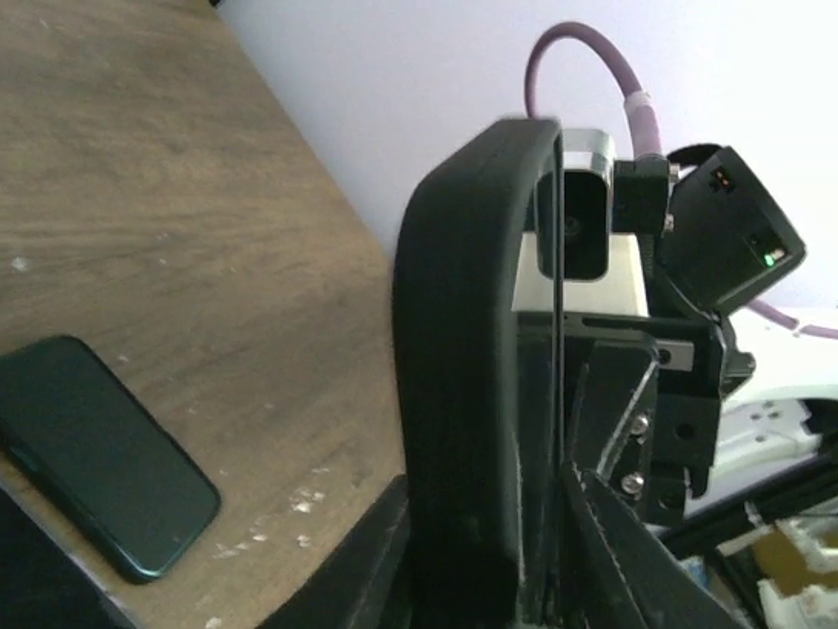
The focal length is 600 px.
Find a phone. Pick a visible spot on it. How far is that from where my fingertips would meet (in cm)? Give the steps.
Where the fingertips would meet: pixel (495, 506), depth ≈ 9.5 cm
Phone: pixel (80, 435), depth ≈ 34.4 cm
Forward = object depth - fingertip depth = 34.4 - 9.5 = 24.9 cm
Right of the fingertips ≈ -23.8 cm
Down from the fingertips ≈ 5.1 cm
Distance = √(forward² + right² + down²) = √(24.9² + (-23.8)² + 5.1²) = 34.8 cm
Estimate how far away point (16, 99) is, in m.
0.455
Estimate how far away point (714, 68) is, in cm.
73.0
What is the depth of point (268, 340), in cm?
53.7
